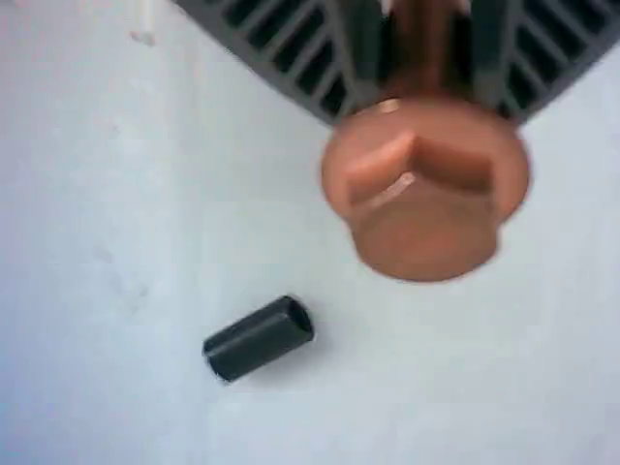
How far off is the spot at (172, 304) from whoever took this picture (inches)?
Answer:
That's 11.1 inches.
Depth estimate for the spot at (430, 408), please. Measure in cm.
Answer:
Estimated at 31.4 centimeters.
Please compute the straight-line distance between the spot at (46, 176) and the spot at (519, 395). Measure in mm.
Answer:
It comes to 354 millimeters.
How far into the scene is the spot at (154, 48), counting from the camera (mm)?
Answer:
The depth is 275 millimeters.
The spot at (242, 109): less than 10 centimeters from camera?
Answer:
no
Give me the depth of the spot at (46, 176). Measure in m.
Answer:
0.267 meters.
